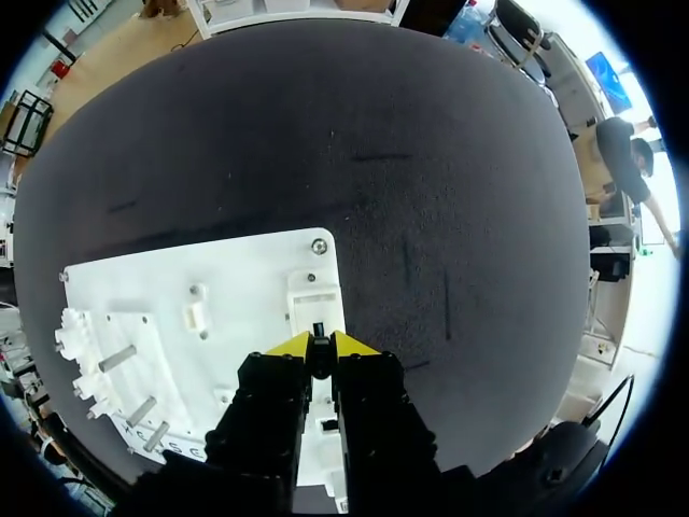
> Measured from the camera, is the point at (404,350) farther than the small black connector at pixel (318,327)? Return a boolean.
True
